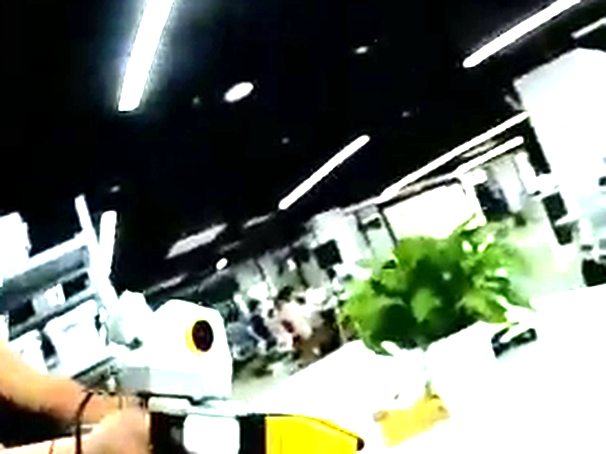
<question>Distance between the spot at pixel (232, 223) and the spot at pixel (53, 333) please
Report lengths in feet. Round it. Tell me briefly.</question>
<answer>Roughly 12 feet in a straight line.</answer>
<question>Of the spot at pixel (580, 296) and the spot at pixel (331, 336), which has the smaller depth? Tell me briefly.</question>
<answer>The spot at pixel (580, 296) is closer to the camera.</answer>
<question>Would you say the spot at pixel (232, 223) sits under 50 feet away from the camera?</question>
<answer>yes</answer>
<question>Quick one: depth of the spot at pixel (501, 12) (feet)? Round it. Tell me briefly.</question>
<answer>Somewhere near 12 feet.</answer>
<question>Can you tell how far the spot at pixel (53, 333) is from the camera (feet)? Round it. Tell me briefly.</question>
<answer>The spot at pixel (53, 333) sits about 8 feet away.</answer>
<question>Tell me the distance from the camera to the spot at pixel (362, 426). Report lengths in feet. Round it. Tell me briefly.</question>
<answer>Somewhere near 3 feet.</answer>
